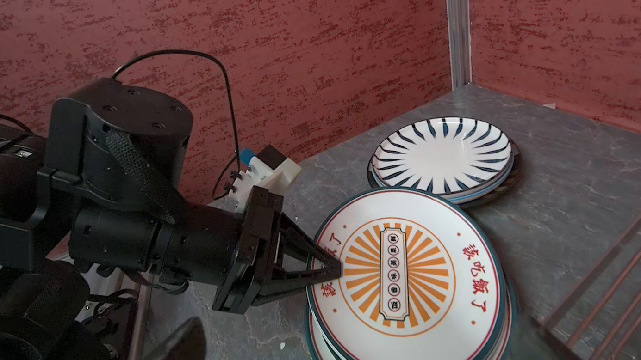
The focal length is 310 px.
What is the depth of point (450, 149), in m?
0.49
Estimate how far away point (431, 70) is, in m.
0.76
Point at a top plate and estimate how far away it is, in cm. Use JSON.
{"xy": [404, 288], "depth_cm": 29.5}
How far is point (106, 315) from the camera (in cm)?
39.7
